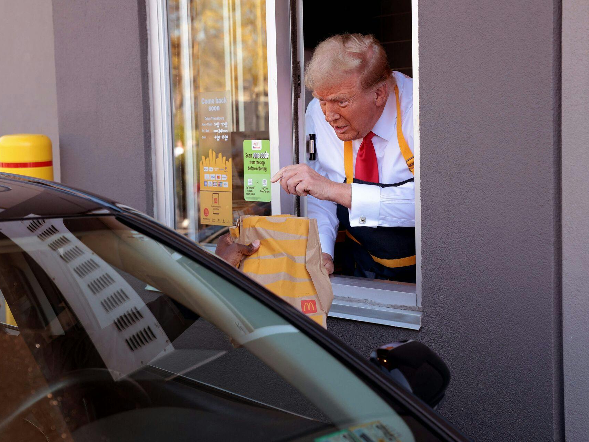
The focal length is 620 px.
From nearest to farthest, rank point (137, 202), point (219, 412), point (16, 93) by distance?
point (219, 412) < point (137, 202) < point (16, 93)

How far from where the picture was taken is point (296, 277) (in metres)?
2.44

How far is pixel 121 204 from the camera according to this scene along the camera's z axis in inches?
61.5

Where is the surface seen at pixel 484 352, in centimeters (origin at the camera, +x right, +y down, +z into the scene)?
(79, 55, 261)

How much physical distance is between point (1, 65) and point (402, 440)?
549 cm

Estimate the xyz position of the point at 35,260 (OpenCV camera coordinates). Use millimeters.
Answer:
(-645, 98, 1548)

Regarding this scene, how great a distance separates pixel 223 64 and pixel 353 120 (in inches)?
38.0

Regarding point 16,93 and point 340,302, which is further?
point 16,93

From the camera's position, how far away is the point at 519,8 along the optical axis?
7.90 feet

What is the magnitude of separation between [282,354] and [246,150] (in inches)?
87.9

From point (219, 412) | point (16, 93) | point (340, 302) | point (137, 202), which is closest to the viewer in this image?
point (219, 412)

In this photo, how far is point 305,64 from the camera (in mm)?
3784

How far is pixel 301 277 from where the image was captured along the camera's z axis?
244 centimetres

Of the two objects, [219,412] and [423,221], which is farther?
[423,221]

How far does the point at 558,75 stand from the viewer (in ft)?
7.79

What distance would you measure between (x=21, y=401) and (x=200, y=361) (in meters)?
0.42

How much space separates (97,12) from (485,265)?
2773mm

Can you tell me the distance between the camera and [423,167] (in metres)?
2.70

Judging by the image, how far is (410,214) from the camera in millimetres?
2942

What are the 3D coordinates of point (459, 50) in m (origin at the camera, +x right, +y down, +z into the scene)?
(0.68, -0.70, 2.56)

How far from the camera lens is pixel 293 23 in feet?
11.1

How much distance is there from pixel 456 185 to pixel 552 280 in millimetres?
531

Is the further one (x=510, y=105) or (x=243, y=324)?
(x=510, y=105)
